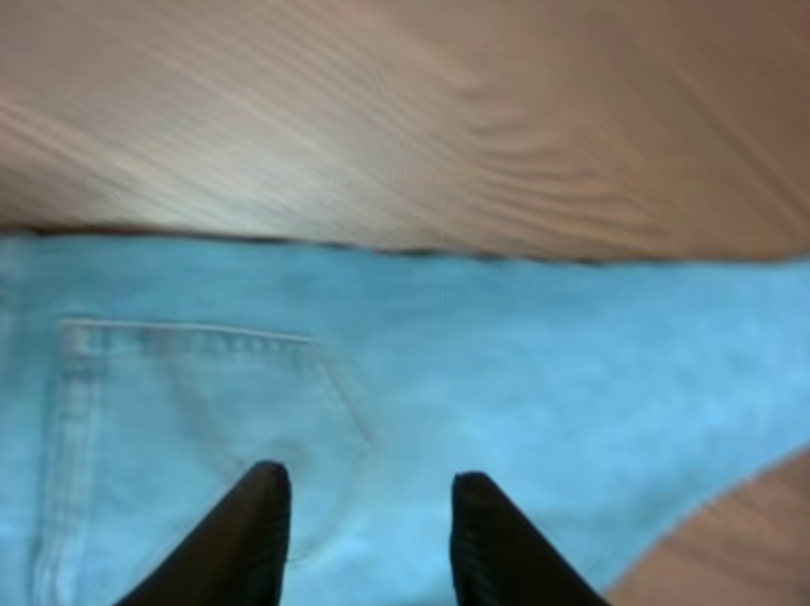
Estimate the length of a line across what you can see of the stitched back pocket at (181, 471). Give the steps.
Physical span ≈ 14.7 cm
Opposite edges: (52, 467), (360, 477)
Span in the image = √((360 − 52)² + (477 − 467)²) = 308 px
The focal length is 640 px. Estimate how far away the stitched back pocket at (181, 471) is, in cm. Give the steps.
Depth = focal length × physical span / span in the image = 640 × 14.7 / 308 = 30.5 cm
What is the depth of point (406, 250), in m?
0.34
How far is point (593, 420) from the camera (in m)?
0.42
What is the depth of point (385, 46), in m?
0.32
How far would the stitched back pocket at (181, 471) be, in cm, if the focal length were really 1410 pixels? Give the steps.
Depth = focal length × physical span / span in the image = 1410 × 14.7 / 308 = 67.3 cm
